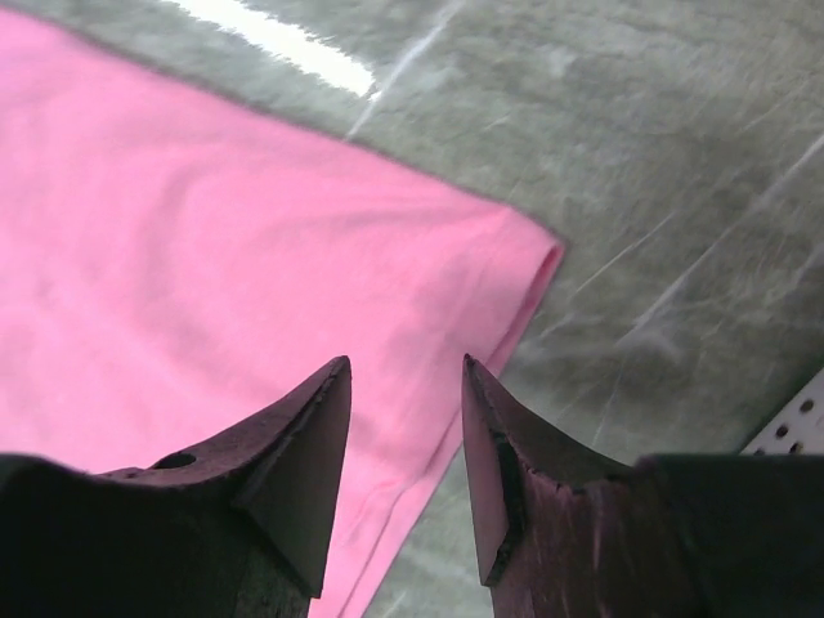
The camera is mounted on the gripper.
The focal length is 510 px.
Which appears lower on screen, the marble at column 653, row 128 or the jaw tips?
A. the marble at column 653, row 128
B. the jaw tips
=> B.
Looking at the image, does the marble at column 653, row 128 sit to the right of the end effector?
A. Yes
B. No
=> A.
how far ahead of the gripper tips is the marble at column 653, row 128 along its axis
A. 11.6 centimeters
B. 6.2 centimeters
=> B.
